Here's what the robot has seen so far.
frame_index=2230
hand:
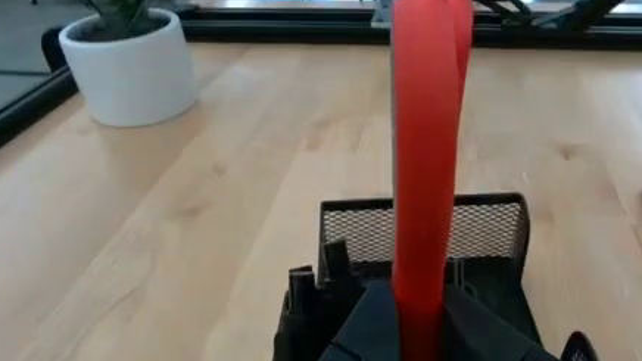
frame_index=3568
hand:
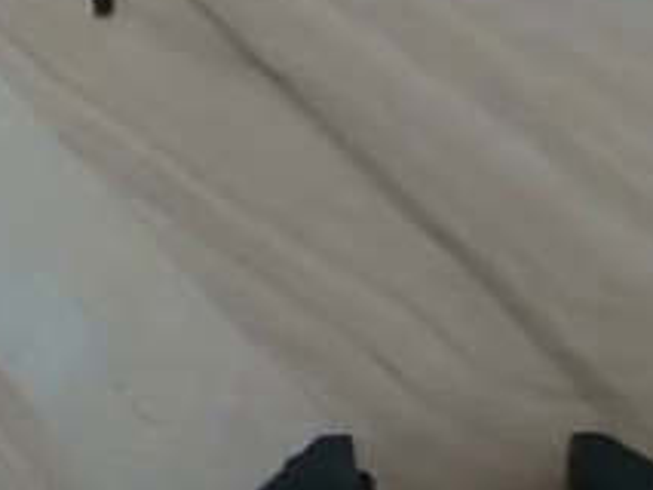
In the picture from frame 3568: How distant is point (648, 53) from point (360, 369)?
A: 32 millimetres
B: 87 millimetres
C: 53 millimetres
C: 53 millimetres
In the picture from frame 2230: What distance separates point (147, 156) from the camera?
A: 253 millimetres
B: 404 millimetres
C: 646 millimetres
B: 404 millimetres
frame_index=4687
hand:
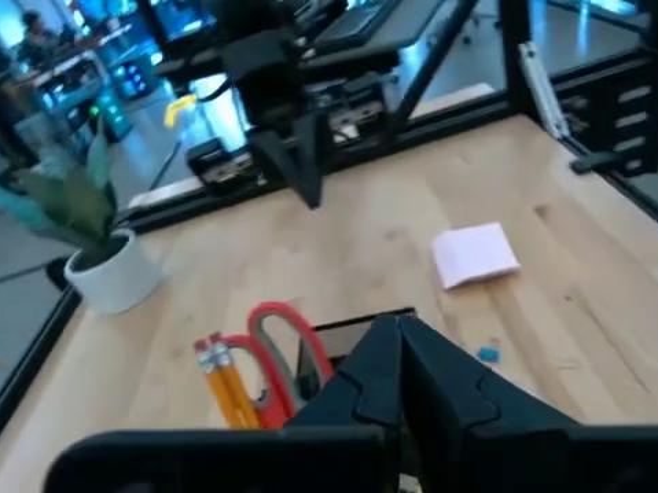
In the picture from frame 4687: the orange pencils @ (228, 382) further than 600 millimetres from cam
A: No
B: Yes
A: No
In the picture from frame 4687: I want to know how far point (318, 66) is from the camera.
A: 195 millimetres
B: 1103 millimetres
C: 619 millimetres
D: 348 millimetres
B: 1103 millimetres
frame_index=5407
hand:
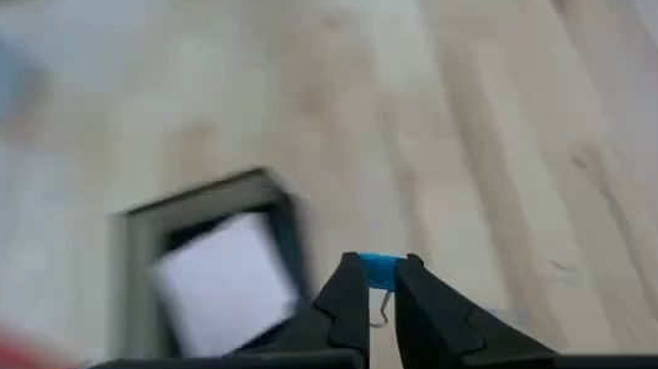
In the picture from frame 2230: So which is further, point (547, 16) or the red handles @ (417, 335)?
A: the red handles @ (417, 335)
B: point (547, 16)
B: point (547, 16)
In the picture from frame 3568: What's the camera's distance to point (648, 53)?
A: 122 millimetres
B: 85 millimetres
A: 122 millimetres
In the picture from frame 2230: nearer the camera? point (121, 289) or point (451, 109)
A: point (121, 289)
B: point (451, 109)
B: point (451, 109)
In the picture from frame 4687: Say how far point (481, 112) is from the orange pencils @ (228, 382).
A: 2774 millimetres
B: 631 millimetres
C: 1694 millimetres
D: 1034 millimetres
B: 631 millimetres
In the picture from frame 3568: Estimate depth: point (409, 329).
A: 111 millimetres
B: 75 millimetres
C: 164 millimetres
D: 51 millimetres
A: 111 millimetres
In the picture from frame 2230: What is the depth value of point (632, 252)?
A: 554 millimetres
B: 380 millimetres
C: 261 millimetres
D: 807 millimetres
C: 261 millimetres
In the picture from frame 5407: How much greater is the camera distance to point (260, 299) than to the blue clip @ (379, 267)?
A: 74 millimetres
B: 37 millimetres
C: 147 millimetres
C: 147 millimetres
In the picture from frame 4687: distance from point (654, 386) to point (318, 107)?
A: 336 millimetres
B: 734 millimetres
A: 336 millimetres
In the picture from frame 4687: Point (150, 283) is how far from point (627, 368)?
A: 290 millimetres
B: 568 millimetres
B: 568 millimetres
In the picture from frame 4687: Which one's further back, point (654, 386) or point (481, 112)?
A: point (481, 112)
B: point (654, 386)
A: point (481, 112)
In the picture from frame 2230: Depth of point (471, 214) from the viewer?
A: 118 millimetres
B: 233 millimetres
B: 233 millimetres
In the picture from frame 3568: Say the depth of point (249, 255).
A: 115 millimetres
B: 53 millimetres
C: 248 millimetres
A: 115 millimetres
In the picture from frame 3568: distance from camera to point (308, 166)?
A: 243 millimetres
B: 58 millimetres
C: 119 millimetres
C: 119 millimetres
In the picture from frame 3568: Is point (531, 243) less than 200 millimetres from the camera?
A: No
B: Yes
B: Yes
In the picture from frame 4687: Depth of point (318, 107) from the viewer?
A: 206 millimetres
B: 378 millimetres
B: 378 millimetres
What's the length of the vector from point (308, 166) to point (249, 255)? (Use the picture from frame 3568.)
13 millimetres
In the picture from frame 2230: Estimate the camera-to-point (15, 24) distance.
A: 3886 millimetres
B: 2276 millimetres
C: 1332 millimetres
A: 3886 millimetres
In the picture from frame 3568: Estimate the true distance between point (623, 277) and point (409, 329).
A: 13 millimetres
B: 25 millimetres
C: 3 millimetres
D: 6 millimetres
B: 25 millimetres
